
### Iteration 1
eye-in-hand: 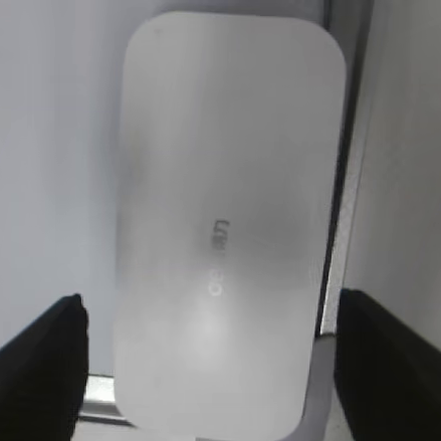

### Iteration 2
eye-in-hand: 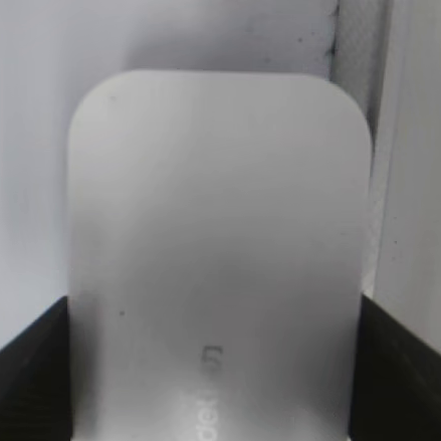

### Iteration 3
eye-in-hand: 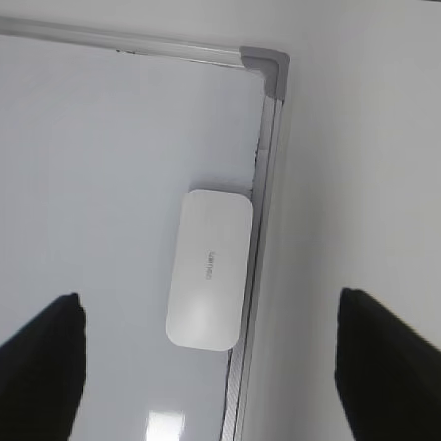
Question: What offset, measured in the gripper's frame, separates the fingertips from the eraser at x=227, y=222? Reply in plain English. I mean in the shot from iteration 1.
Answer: 6 millimetres right, 12 millimetres up and 35 millimetres forward, relative to the hand.

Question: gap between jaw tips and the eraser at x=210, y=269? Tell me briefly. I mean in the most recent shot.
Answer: approx 297 millimetres

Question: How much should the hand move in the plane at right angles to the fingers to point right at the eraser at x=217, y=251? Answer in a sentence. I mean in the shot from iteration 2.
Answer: Slide 1 millimetre right and 27 millimetres up.

